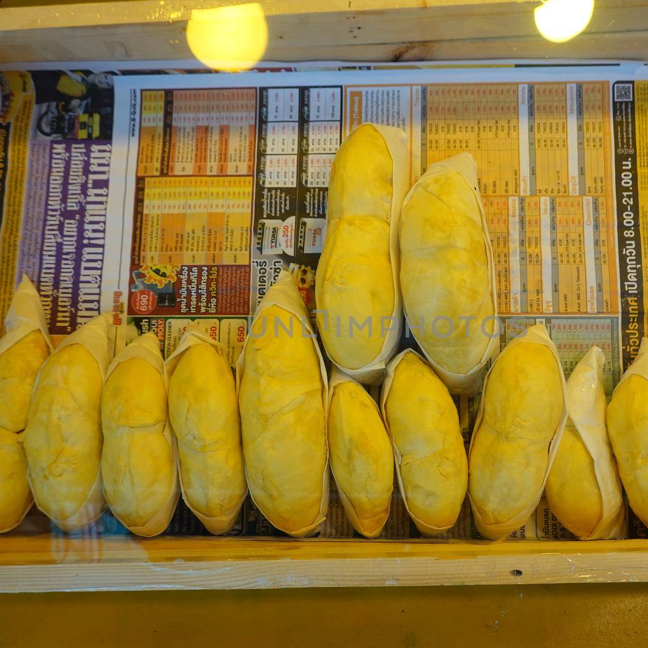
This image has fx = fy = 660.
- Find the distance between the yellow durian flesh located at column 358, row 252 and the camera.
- Around 0.568 metres
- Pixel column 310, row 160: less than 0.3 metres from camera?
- No
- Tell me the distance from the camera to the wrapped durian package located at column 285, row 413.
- Around 0.544 metres
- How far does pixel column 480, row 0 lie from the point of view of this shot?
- Around 0.567 metres
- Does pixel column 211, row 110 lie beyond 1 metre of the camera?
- No
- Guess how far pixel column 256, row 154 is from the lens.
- Around 0.684 metres
